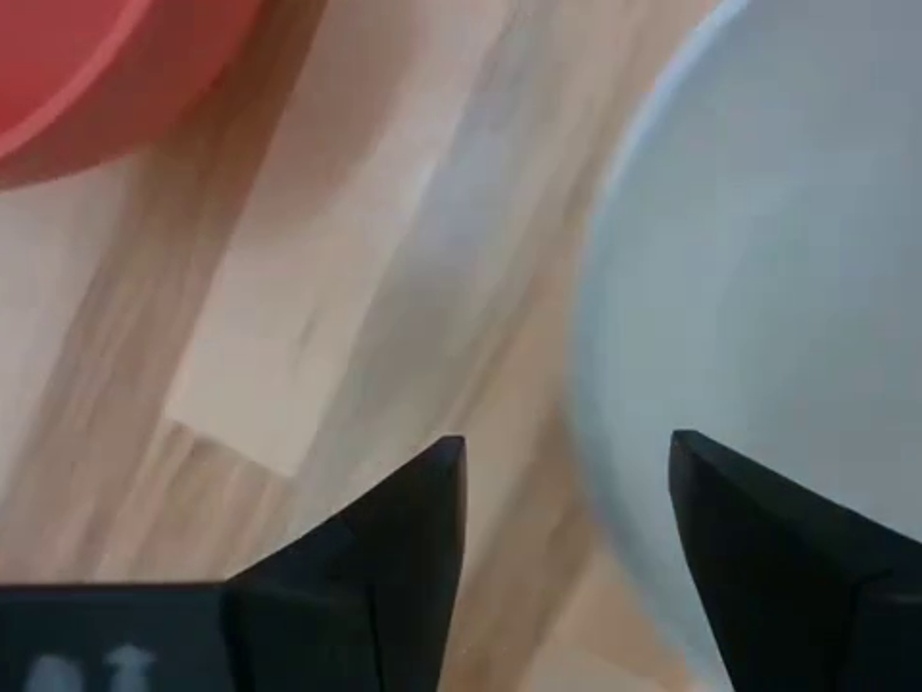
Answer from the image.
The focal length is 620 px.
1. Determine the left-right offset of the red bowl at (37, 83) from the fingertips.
left by 132 mm
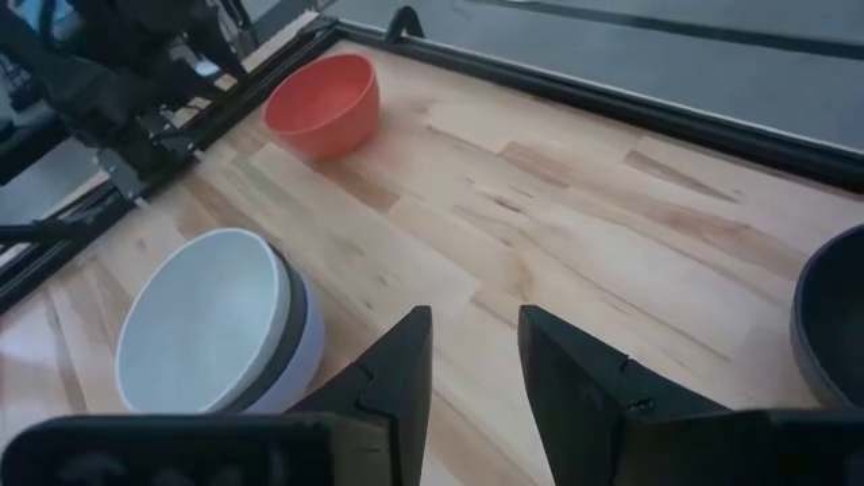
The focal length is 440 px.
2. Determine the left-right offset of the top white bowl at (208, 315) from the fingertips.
left by 190 mm
